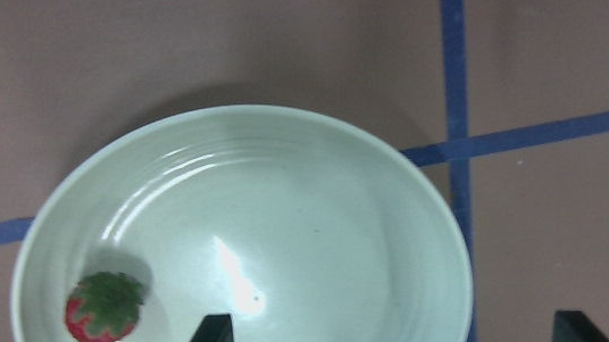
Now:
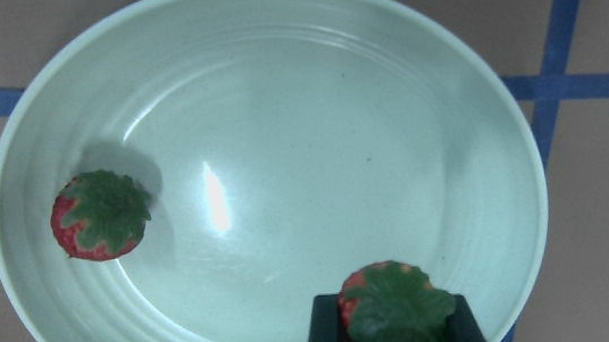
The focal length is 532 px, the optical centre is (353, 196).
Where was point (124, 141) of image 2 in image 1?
[117, 245]
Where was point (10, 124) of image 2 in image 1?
[25, 245]
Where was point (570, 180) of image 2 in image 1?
[495, 222]
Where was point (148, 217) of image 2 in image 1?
[141, 303]
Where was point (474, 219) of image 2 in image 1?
[415, 267]
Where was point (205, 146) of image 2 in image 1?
[182, 239]
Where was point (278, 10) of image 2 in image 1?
[222, 129]
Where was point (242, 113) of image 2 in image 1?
[208, 209]
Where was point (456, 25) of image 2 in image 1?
[369, 115]
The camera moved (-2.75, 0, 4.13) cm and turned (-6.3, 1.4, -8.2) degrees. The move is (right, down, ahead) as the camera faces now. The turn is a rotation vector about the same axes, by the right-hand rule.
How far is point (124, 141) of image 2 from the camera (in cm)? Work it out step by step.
Same point in image 1: (117, 245)
Lens distortion: small
Corrected for the turn = (117, 245) rotated by (6.3, -1.4, 8.2) degrees = (101, 151)
Disparity in x = 101 − 124 = -23 px
Pixels from centre = 101 − 353 = -252 px
Depth = (focal length × move right − pixels from centre × move ahead) / disparity = (532 × (-2.75) − (-252) × 4.13) / (-23) = (-1463 − (-1040.76)) / (-23) = -422.24 / (-23) = 18.4 cm
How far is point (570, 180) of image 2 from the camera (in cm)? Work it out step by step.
Same point in image 1: (495, 222)
Lens distortion: small
Corrected for the turn = (495, 222) rotated by (6.3, -1.4, 8.2) degrees = (480, 183)
Disparity in x = 480 − 570 = -90 px
Pixels from centre = 480 − 353 = 127 px
Depth = (focal length × move right − pixels from centre × move ahead) / disparity = (532 × (-2.75) − 127 × 4.13) / (-90) = (-1463 − 524.51) / (-90) = -1987.51 / (-90) = 22.1 cm
